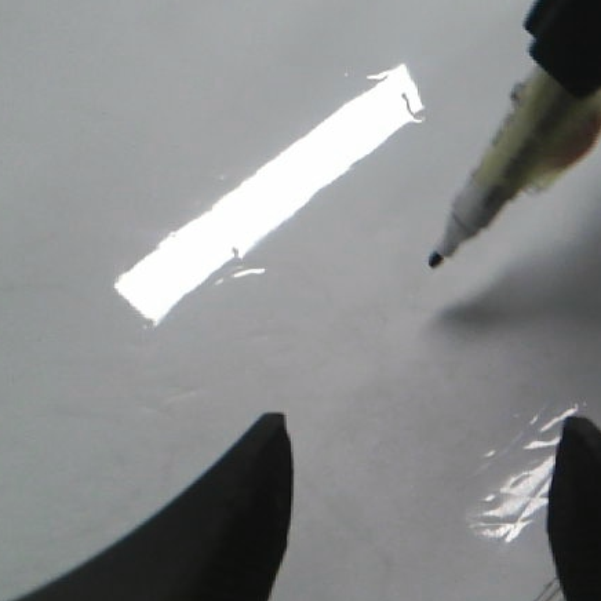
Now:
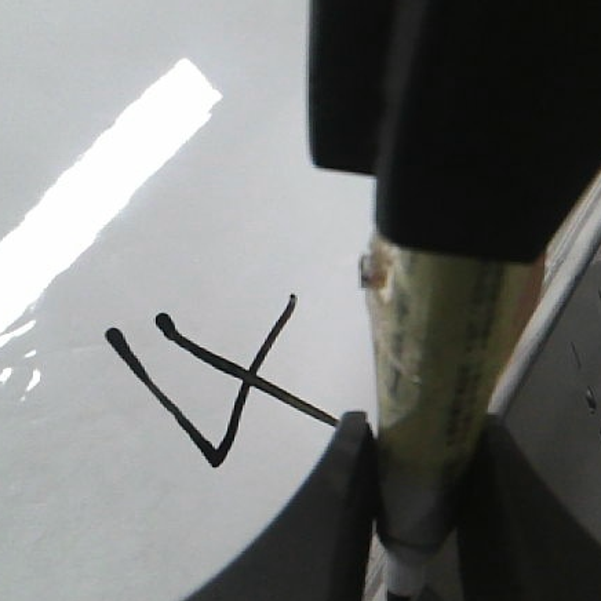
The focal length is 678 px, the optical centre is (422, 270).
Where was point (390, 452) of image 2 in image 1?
moved
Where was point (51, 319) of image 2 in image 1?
[403, 287]
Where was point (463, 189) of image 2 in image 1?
moved
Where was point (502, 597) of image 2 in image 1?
on the gripper
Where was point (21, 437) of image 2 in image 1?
[375, 372]
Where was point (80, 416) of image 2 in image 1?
[416, 366]
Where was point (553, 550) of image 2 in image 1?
on the gripper
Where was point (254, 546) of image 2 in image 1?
on the gripper
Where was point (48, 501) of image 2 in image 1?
[389, 424]
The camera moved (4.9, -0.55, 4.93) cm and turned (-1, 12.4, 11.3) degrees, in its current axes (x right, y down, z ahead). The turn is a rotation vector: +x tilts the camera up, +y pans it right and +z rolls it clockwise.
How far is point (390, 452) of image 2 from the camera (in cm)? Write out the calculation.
Same point in image 1: it moved, so can't triangulate
Depth ~ 10.3 cm
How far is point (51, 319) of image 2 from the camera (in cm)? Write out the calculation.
Same point in image 1: (403, 287)
Lens distortion: small
Corrected for the turn = (403, 287) rotated by (1, -12.4, -11.3) degrees = (257, 294)
Shift in x = 257 - 51 = 206 px
Pixels from centre = 257 - 422 = -165 px
Depth = (focal length * move right - pixels from centre * move ahead) / shift = (678 * 4.9 - (-165) * 4.93) / 206 = (3322.2 - (-813.45)) / 206 = 4135.65 / 206 = 20.1 cm
